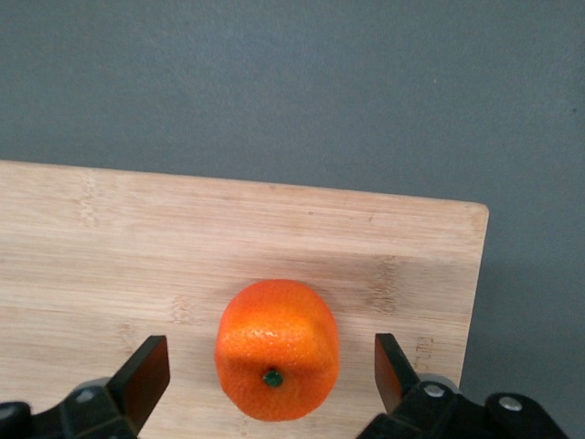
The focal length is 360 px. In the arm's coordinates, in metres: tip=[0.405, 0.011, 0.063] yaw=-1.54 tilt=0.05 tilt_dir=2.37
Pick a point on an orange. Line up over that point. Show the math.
Orange: pixel (277, 345)
Spot straight below the gripper: (273, 355)
Error right in the image ≈ 0.002 m
Error up in the image ≈ 0.005 m
Image right, in the arm's axes = (cos(yaw), sin(yaw)) = (cos(-1.54), sin(-1.54)) = (0.031, -1.000)
Image up, in the arm's axes = (-sin(yaw), cos(yaw)) = (1.000, 0.031)
Move = error right × image right + error up × image up = 0.002 × (0.031, -1.000) + 0.005 × (1.000, 0.031) = (0.005, -0.002) m
Target = tip + move = (0.405, 0.011) + (0.005, -0.002) = (0.410, 0.009) m
Distance to move = √(0.005² + (-0.002)²) = 0.005 m
Lined up before the move (within 0.02 m)? 0.005 < 0.02, so yes
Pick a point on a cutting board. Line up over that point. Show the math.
Cutting board: pixel (116, 258)
Spot straight below the gripper: (273, 355)
Error right in the image ≈ -0.103 m
Error up in the image ≈ 0.035 m
Image right, in the arm's axes = (cos(yaw), sin(yaw)) = (cos(-1.54), sin(-1.54)) = (0.031, -1.000)
Image up, in the arm's axes = (-sin(yaw), cos(yaw)) = (1.000, 0.031)
Move = error right × image right + error up × image up = -0.103 × (0.031, -1.000) + 0.035 × (1.000, 0.031) = (0.032, 0.104) m
Target = tip + move = (0.405, 0.011) + (0.032, 0.104) = (0.437, 0.115) m
Distance to move = √(0.032² + 0.104²) = 0.109 m
Lined up before the move (within 0.02 m)? 0.109 ≥ 0.02, so no
